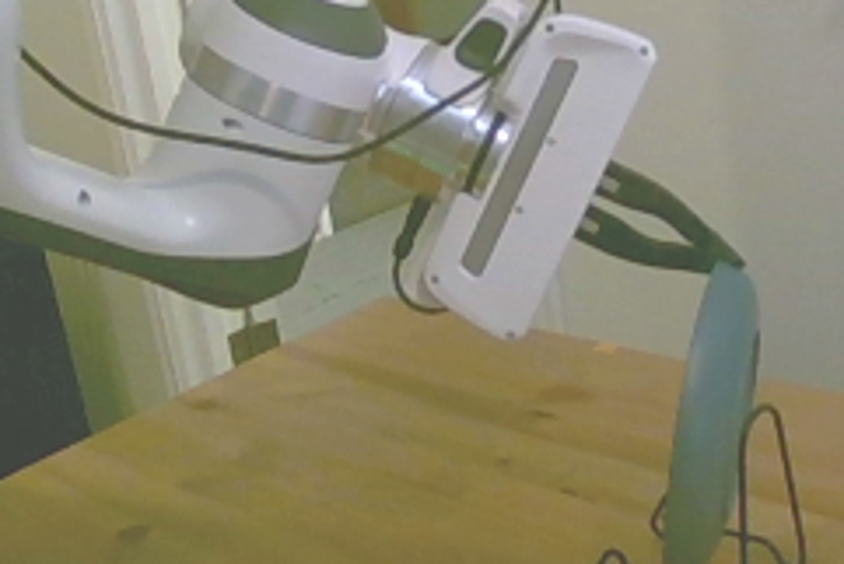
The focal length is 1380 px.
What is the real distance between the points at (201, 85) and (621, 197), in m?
0.25
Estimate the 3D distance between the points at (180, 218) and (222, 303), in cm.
5.6
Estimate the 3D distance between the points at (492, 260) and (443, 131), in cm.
8.7
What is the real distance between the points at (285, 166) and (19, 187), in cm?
13.7
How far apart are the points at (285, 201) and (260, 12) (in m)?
0.10
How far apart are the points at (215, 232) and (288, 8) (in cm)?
12.1
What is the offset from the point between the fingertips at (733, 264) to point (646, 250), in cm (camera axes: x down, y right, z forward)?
-0.9, -5.3, -0.8
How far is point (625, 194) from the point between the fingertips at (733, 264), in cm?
7.9
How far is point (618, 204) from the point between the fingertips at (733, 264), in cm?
7.9
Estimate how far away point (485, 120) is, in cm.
80.1
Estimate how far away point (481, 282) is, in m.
0.82
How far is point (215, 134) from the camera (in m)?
0.70
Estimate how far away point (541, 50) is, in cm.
79.8
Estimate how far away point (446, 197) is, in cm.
81.9
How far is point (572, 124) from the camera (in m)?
0.81
